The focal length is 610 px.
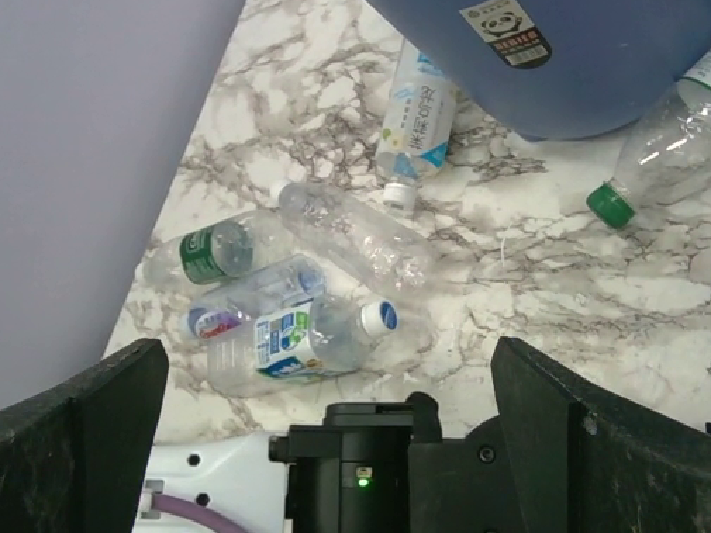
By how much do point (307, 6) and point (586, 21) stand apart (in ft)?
1.76

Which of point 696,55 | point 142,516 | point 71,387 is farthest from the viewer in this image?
point 696,55

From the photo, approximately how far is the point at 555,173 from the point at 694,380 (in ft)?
0.64

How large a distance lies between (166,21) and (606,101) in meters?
0.68

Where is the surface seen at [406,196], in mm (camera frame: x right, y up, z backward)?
(45, 63, -548)

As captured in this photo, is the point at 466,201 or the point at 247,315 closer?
the point at 466,201

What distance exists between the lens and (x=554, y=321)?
464 millimetres

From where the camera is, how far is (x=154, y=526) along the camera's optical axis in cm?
26.0

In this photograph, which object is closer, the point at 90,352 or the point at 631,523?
the point at 631,523

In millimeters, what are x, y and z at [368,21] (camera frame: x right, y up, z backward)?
(15, 287, -716)

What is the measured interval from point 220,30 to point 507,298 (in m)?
0.67

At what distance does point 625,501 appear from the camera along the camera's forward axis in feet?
0.26

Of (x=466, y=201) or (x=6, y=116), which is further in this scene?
(x=6, y=116)

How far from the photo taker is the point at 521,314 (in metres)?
0.48

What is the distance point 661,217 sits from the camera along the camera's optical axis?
441mm

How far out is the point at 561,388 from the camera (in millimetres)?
105

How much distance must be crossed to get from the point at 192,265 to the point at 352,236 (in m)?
0.19

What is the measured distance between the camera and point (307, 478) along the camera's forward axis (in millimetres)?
271

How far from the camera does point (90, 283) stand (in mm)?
845

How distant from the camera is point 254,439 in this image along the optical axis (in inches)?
11.00

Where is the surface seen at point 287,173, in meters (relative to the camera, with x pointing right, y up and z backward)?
(-0.079, 0.109, -0.718)

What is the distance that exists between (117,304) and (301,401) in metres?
0.42

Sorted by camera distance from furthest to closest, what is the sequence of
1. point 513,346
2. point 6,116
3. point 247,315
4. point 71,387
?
point 6,116 > point 247,315 > point 513,346 > point 71,387
